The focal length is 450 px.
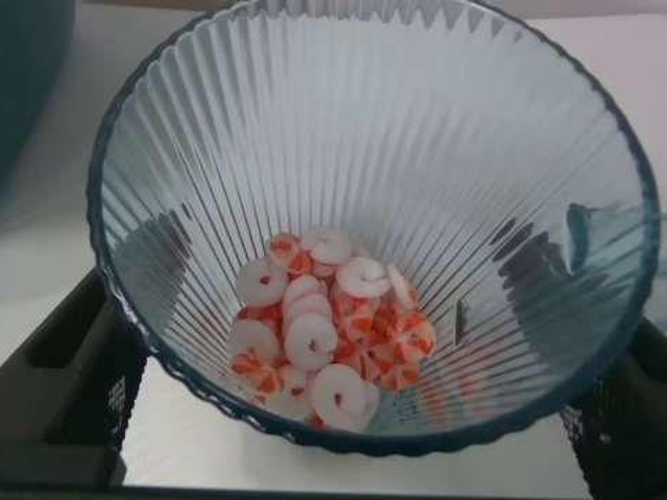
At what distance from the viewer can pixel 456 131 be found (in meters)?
0.129

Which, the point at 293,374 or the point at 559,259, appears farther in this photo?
the point at 293,374

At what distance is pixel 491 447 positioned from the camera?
157 millimetres

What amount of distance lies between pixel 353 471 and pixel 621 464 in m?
0.090

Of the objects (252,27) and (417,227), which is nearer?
(252,27)

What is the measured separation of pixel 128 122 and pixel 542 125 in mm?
95

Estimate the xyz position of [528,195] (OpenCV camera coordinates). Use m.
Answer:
(0.049, -0.014, 0.117)

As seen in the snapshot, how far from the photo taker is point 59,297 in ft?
0.540

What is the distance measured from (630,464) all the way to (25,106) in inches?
8.57

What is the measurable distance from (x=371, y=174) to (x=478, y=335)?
0.059 m

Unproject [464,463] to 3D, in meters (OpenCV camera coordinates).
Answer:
(0.044, 0.072, 0.155)

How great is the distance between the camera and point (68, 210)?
0.182 metres

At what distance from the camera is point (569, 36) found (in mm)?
262

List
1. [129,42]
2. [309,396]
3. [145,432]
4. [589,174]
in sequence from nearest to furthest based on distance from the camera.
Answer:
1. [589,174]
2. [309,396]
3. [145,432]
4. [129,42]

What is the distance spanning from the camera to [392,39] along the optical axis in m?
0.121

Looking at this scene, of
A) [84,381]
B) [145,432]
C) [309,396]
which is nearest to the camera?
[84,381]

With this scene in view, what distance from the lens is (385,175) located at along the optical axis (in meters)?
0.145

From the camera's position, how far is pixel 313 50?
121 millimetres

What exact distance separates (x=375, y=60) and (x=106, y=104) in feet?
0.484

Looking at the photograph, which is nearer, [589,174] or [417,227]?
[589,174]

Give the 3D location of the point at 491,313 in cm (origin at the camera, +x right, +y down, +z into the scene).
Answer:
(4.1, 1.7, 12.1)

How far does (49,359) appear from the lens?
7.7cm

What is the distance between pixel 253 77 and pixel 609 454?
0.113m
